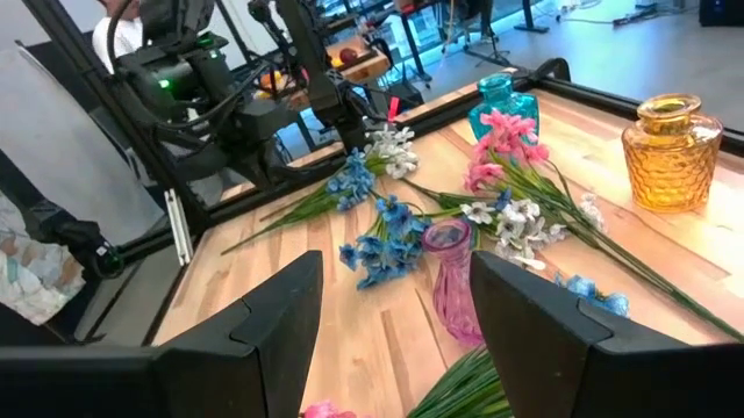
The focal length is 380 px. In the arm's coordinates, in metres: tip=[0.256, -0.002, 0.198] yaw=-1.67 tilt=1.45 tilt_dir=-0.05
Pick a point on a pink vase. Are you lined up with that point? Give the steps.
Pink vase: pixel (448, 233)
Where the gripper would land if it went straight down: below the picture
Error right in the picture: about 0.013 m
Error up in the picture: about 0.157 m
Picture right, in the arm's axes = (cos(yaw), sin(yaw)) = (cos(-1.67), sin(-1.67)) = (-0.099, -0.995)
Picture up, in the arm's axes = (-sin(yaw), cos(yaw)) = (0.995, -0.099)
Move = error right * picture right + error up * picture up = 0.013 * (-0.099, -0.995) + 0.157 * (0.995, -0.099) = (0.155, -0.028) m
Target = tip + move = (0.256, -0.002) + (0.155, -0.028) = (0.411, -0.030) m
Distance to move = sqrt(0.155^2 + (-0.028)^2) = 0.158 m
Lined up (within 0.02 m)? 0.158 >= 0.02, so no
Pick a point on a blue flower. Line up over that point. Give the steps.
Blue flower: pixel (347, 251)
Where the gripper would land if it went straight down: below the picture
Error right in the picture: about -0.100 m
Error up in the picture: about 0.259 m
Picture right, in the arm's axes = (cos(yaw), sin(yaw)) = (cos(-1.67), sin(-1.67)) = (-0.099, -0.995)
Picture up, in the arm's axes = (-sin(yaw), cos(yaw)) = (0.995, -0.099)
Move = error right * picture right + error up * picture up = -0.100 * (-0.099, -0.995) + 0.259 * (0.995, -0.099) = (0.268, 0.074) m
Target = tip + move = (0.256, -0.002) + (0.268, 0.074) = (0.524, 0.072) m
Distance to move = sqrt(0.268^2 + 0.074^2) = 0.278 m
Lined up before the move (within 0.02 m)? 0.278 >= 0.02, so no
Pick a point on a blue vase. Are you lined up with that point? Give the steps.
Blue vase: pixel (513, 103)
Where the gripper would land if it went straight down: below the picture
Error right in the picture: about 0.141 m
Error up in the picture: about 0.397 m
Picture right, in the arm's axes = (cos(yaw), sin(yaw)) = (cos(-1.67), sin(-1.67)) = (-0.099, -0.995)
Picture up, in the arm's axes = (-sin(yaw), cos(yaw)) = (0.995, -0.099)
Move = error right * picture right + error up * picture up = 0.141 * (-0.099, -0.995) + 0.397 * (0.995, -0.099) = (0.381, -0.180) m
Target = tip + move = (0.256, -0.002) + (0.381, -0.180) = (0.637, -0.182) m
Distance to move = sqrt(0.381^2 + (-0.180)^2) = 0.421 m
Lined up (within 0.02 m)? 0.421 >= 0.02, so no
